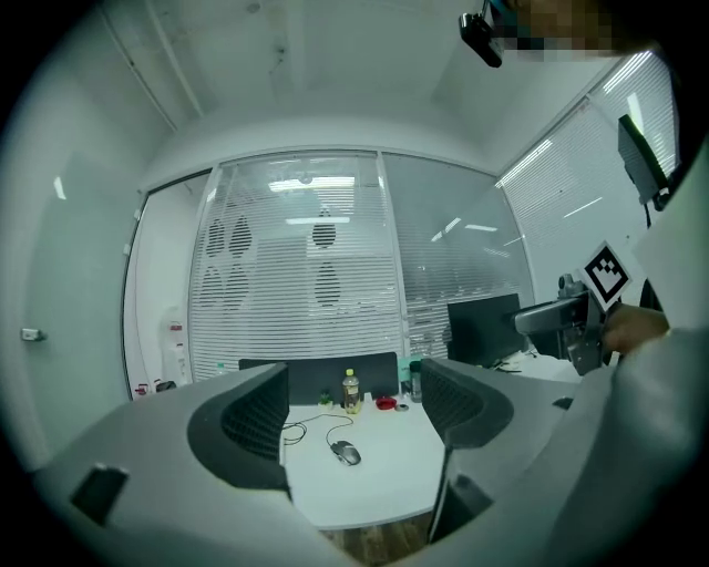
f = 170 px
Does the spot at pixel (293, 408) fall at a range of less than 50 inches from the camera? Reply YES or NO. YES.
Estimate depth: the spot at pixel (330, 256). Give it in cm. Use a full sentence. From where the picture was taken, the spot at pixel (330, 256) is about 90.0 centimeters away.
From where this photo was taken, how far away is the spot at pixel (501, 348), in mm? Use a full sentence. In camera coordinates, the spot at pixel (501, 348) has a depth of 731 millimeters.
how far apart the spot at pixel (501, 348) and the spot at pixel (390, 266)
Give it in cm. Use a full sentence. Measured point to point, the spot at pixel (501, 348) and the spot at pixel (390, 266) are 80.2 centimeters apart.
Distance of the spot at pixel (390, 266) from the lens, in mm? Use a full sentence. From the viewpoint of this photo, the spot at pixel (390, 266) is 919 millimeters away.
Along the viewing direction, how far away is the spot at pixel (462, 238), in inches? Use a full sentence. Seen from the camera, the spot at pixel (462, 238) lies at a depth of 39.7 inches.
